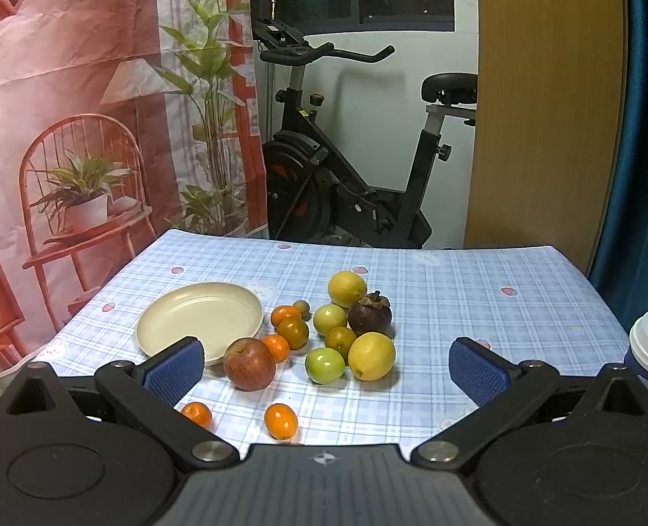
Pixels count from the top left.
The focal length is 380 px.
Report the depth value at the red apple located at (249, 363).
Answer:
0.423 m.
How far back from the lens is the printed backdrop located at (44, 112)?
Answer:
0.753 m.
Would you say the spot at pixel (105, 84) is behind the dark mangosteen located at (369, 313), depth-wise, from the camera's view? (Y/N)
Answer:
Y.
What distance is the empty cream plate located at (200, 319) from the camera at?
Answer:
0.572 m.
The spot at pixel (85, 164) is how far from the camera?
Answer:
0.906 m.
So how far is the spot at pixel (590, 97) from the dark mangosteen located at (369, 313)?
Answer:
0.587 m.
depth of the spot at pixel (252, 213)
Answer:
1.480 m.
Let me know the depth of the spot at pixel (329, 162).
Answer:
1.403 m.
